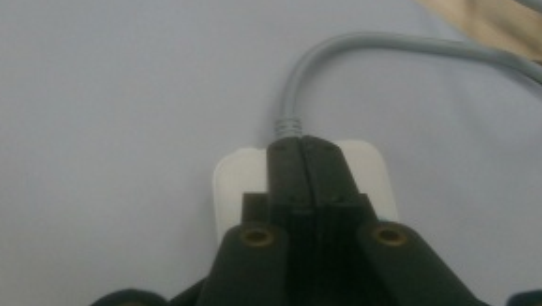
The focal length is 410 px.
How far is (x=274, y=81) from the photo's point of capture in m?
0.210

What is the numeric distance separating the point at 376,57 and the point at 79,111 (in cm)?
15.5

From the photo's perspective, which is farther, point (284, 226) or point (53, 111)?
point (53, 111)

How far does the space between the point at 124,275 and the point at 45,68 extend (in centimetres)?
10.9

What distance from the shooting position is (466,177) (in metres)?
0.203

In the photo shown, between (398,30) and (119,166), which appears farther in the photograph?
(398,30)

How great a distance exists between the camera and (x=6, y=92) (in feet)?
0.632

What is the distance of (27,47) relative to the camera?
20.1cm

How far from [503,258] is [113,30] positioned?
0.729 ft

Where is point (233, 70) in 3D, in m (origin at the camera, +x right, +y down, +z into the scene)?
(-0.019, -0.043, 0.209)

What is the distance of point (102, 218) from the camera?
179 millimetres

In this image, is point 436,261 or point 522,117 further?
point 522,117

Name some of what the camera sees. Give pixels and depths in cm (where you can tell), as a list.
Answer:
- grey cable [430,45]
- power strip [237,181]: 16.1 cm

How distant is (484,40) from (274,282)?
0.256m

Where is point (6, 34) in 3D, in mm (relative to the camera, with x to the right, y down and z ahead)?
(-135, -60, 202)

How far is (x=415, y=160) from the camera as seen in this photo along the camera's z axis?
0.668ft

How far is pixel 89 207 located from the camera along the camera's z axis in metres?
0.180

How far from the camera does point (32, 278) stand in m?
0.168
